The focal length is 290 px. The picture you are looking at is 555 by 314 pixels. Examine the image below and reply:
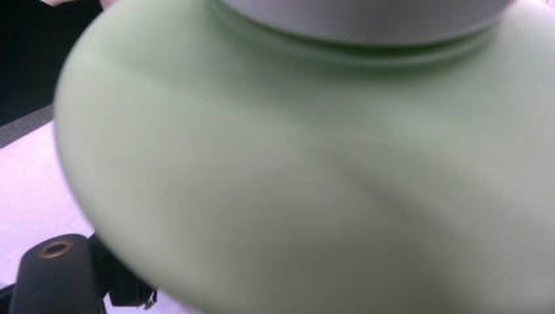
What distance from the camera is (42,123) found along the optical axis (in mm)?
396

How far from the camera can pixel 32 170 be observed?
1.112 ft

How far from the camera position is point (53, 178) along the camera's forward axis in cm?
33.4

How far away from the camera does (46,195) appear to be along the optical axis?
0.32 m

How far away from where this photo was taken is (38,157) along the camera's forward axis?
351 mm
